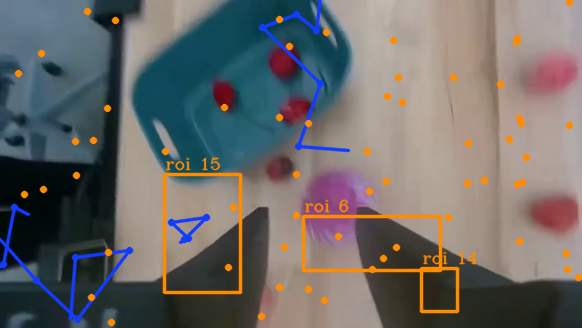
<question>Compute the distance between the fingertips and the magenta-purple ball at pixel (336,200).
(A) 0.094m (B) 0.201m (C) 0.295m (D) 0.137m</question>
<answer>(A)</answer>
